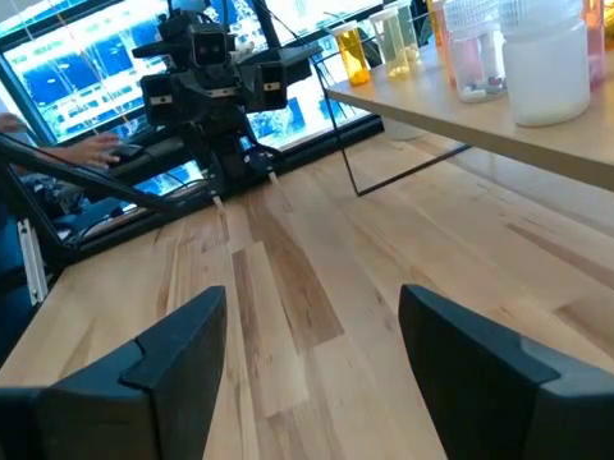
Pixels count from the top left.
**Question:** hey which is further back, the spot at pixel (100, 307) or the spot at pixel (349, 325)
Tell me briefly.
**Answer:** It would be the spot at pixel (100, 307).

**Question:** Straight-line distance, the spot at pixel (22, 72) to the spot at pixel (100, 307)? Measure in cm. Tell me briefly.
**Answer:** That's roughly 316.6 centimetres.

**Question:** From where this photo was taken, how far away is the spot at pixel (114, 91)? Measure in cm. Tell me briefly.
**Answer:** Roughly 301.8 centimetres.

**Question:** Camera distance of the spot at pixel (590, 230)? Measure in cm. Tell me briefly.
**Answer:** Its depth is about 35.8 centimetres.

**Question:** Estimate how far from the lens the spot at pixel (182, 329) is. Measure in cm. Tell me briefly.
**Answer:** The camera is 7.7 centimetres from the spot at pixel (182, 329).

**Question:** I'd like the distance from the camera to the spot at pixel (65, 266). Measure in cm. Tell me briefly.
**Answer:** About 71.7 centimetres.

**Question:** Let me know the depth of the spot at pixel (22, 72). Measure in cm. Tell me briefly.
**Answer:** The camera is 283.7 centimetres from the spot at pixel (22, 72).

